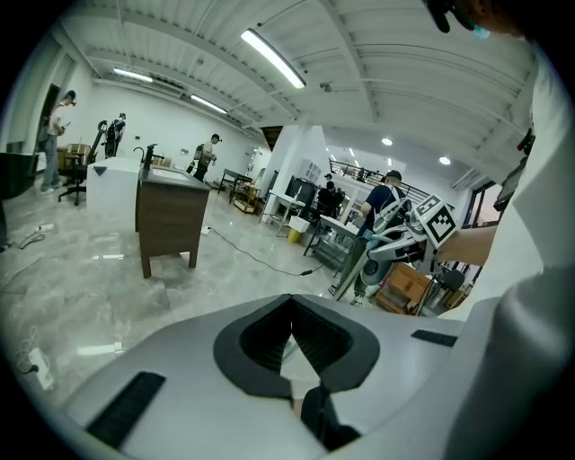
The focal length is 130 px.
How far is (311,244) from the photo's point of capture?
8.157 feet

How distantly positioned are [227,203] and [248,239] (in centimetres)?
193.3

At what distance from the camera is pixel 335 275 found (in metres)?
2.017

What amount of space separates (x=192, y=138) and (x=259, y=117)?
247.2 cm

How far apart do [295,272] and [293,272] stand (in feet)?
0.108

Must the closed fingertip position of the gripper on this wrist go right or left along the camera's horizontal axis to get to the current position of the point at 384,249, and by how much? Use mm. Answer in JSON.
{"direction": "right", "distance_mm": 186}

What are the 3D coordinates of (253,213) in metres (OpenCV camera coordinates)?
(-0.943, -0.434, 3.513)

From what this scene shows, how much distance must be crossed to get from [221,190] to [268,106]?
3178mm

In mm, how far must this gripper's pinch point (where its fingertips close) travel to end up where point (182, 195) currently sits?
996

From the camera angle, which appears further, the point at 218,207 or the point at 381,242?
the point at 218,207

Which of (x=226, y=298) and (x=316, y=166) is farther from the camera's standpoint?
(x=316, y=166)

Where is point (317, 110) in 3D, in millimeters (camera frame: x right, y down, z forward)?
(637, -2715, 2451)

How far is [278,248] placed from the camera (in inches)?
88.20

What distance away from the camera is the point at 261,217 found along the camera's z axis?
10.378ft

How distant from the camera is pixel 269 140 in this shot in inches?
177.52

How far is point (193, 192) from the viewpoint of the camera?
799 millimetres

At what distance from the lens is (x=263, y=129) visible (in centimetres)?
420.8

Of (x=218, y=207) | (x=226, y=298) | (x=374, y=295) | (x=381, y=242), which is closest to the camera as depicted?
(x=381, y=242)

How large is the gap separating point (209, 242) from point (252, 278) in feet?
2.492

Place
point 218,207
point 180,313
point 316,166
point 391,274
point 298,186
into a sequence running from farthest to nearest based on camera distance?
point 316,166
point 298,186
point 218,207
point 391,274
point 180,313

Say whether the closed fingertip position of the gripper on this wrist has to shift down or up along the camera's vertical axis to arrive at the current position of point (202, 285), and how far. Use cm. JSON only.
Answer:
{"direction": "down", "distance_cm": 40.9}

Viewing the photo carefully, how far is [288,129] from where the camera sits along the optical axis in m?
3.326

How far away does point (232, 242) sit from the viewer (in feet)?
5.927

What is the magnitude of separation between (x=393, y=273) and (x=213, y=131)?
6475mm

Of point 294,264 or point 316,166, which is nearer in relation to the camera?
point 294,264

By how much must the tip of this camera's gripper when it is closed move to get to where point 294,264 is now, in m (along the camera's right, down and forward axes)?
(0.062, 0.456, 1.830)

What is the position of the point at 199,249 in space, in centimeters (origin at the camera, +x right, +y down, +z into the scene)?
(-100.8, 21.9, 134.5)
